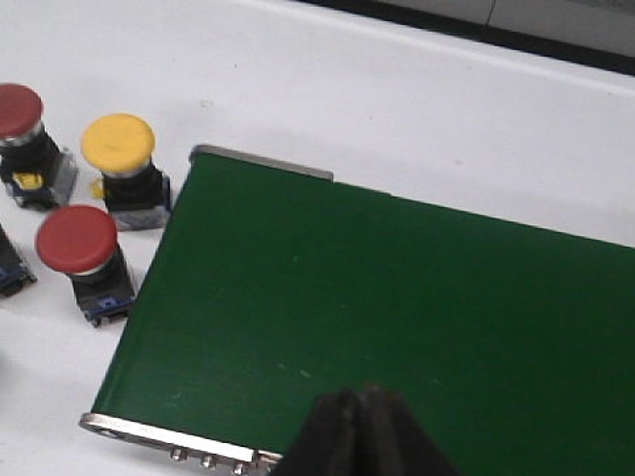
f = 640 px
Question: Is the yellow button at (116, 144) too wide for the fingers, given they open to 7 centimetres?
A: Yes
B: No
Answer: B

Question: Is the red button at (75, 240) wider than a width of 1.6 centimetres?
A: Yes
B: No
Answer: A

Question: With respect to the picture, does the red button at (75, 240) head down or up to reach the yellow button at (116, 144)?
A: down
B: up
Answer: B

